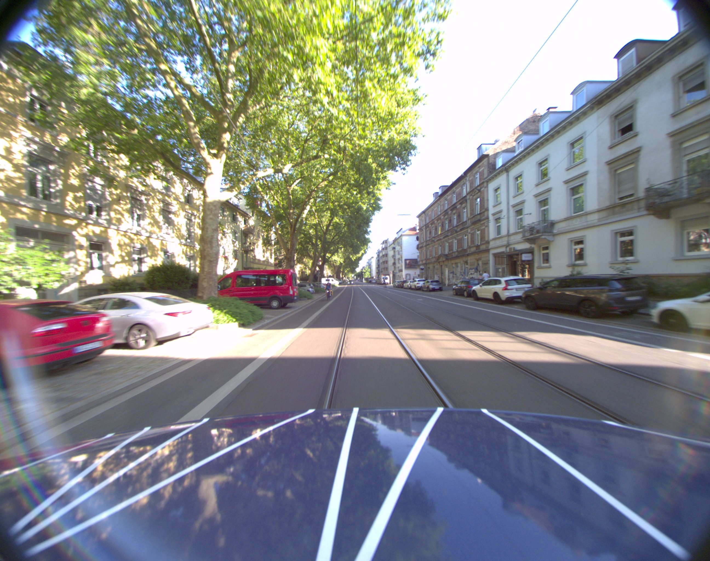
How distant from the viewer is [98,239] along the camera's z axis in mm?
16280

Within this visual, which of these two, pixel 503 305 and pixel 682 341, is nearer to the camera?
pixel 682 341

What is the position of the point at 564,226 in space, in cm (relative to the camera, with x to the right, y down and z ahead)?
(1513, -409, 1813)

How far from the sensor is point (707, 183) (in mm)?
10308

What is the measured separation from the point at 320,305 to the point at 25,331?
14187 mm

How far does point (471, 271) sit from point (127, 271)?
113 ft

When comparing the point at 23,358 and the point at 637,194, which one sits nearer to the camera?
the point at 23,358

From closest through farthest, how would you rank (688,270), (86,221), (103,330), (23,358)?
(23,358) < (103,330) < (688,270) < (86,221)

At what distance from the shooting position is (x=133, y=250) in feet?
62.9

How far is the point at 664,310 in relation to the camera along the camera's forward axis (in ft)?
24.2

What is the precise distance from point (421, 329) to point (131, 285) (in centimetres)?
1800

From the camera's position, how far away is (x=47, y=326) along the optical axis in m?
4.33

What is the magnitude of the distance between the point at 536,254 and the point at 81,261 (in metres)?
31.9

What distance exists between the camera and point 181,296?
19135 millimetres

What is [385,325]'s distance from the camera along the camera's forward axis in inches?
355

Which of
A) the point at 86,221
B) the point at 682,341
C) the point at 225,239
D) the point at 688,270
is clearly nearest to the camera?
the point at 682,341

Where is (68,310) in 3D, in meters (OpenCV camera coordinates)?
(-5.95, 0.56, 5.15)

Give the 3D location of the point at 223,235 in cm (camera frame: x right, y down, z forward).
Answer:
(-1773, -638, 3334)

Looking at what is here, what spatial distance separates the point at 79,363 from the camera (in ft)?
15.1

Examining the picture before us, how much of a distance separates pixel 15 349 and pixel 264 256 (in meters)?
46.5

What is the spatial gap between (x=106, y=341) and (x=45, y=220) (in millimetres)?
14017

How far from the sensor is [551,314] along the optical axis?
11.4 meters
